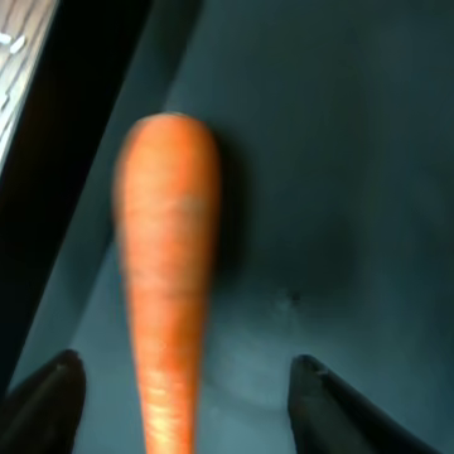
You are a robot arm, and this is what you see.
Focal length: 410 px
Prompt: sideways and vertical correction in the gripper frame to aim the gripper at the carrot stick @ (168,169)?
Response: Move 0.5 centimetres left and 3.5 centimetres up.

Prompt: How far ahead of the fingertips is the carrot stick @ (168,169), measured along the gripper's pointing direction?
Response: The carrot stick @ (168,169): 4.4 centimetres.

